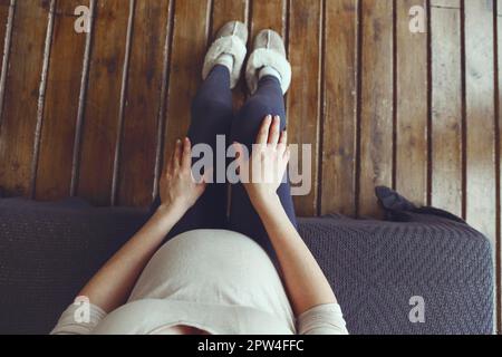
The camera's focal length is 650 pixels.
> depth check: the white fluffy slipper located at 228,47 vs the woman, which is farther
Answer in JSON.
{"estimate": "white fluffy slipper"}
> Check: the spot at 16,48 nearer than 2 m to camera? Answer in JSON.
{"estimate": false}
> Are the camera and the spot at 489,183 separated by more than 6 m? Answer in JSON.
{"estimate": false}
> In this picture, how far from the camera is the spot at 250,216? Answer in meters. Answer in JSON.
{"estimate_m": 2.03}
> What is the depth value of the spot at 485,291? Answer in meters. Answer in JSON.
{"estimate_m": 2.21}
